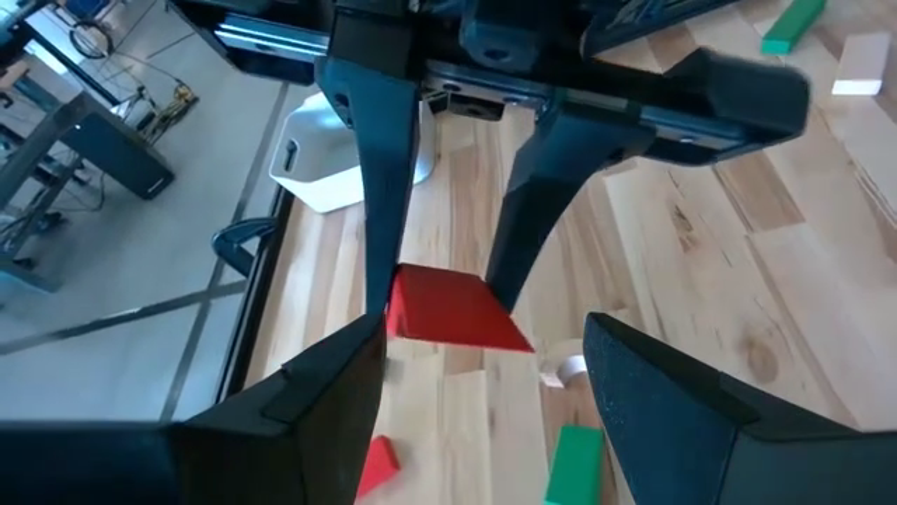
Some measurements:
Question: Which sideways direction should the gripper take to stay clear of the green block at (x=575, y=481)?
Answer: left

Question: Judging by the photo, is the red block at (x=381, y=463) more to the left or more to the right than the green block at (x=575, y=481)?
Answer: left

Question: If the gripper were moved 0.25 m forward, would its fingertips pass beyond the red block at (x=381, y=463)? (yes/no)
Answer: Yes

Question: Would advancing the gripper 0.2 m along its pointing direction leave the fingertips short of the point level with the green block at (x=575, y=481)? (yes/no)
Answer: No

